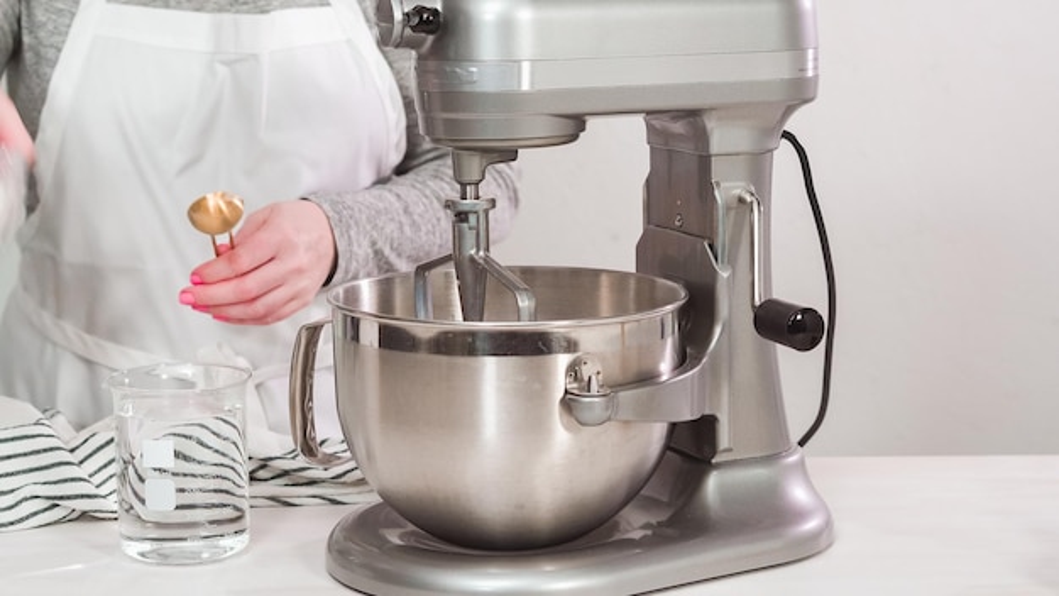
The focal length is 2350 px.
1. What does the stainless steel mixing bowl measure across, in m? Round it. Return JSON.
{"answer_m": 0.2}
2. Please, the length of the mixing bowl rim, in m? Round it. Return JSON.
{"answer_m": 0.2}
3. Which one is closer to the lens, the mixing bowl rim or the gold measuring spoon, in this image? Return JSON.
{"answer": "mixing bowl rim"}
